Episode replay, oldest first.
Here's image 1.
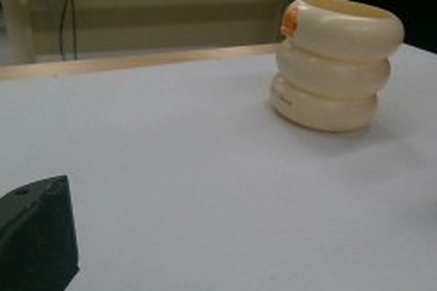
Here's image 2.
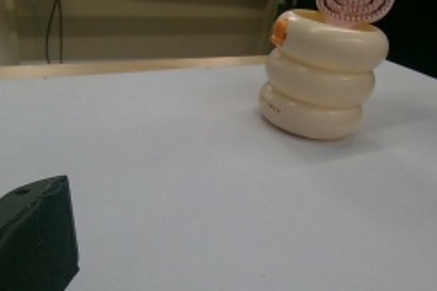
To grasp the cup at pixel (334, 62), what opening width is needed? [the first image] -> around 98 mm
